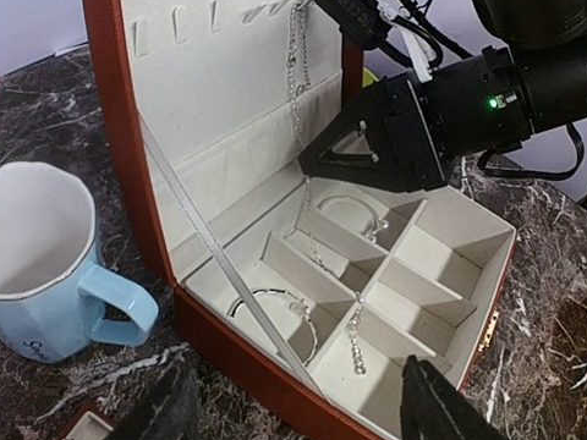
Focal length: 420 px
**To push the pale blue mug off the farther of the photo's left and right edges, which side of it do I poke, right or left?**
left

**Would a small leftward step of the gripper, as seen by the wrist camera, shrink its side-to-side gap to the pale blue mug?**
yes

